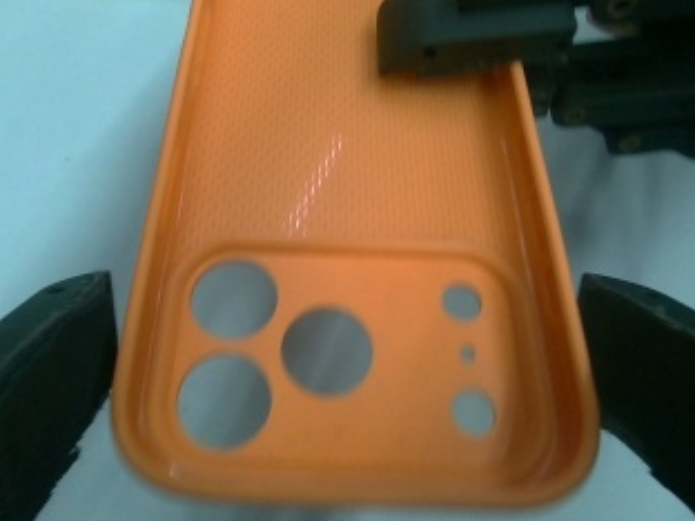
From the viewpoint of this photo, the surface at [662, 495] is 7 inches away.
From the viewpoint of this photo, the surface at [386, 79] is 4 inches away.
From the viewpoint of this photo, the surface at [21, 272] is 6 inches away.
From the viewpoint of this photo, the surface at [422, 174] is 4 inches away.
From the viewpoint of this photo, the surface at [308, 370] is 6 inches away.
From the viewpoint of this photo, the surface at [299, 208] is 4 inches away.
